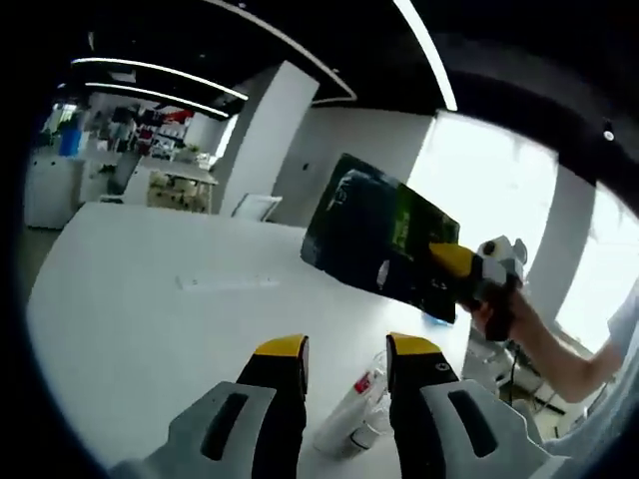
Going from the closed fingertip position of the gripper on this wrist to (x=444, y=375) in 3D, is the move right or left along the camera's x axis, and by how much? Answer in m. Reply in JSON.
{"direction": "right", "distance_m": 0.040}

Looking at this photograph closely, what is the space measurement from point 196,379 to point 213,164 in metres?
4.334

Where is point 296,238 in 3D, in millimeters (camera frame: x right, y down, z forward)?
(-243, -42, 1132)

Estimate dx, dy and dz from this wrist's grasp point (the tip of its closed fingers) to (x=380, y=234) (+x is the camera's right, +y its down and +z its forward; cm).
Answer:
(3.4, -6.0, 4.3)

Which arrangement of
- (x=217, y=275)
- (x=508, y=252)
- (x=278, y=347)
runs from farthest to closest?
1. (x=217, y=275)
2. (x=508, y=252)
3. (x=278, y=347)

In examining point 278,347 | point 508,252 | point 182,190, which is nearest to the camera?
point 278,347

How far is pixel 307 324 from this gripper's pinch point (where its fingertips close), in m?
0.383

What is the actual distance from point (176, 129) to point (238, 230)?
220.54 inches

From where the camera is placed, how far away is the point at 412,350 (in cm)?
8.0

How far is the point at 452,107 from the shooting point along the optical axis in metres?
1.860

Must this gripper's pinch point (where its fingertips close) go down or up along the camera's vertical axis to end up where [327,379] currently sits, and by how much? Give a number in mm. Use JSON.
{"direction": "down", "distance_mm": 195}

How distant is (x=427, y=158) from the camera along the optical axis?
7.478 ft

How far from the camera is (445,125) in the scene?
215.2cm

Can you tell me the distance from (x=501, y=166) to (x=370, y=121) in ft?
6.029

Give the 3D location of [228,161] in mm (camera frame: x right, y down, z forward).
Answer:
(-1443, -1083, 2278)

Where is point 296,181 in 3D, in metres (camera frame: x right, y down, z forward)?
(-0.698, -1.006, 3.143)

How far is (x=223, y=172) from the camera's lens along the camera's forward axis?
233.3cm

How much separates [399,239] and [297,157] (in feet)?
11.125

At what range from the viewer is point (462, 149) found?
6.773ft

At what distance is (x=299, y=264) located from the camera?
0.800 metres

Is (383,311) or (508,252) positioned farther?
(383,311)

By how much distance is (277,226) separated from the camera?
3.956 ft

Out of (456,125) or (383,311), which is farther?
(456,125)

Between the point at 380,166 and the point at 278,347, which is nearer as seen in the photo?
the point at 278,347

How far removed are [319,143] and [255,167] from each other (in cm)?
109.7

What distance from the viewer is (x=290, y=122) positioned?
242.3 centimetres

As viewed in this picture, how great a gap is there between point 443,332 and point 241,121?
2.998 m
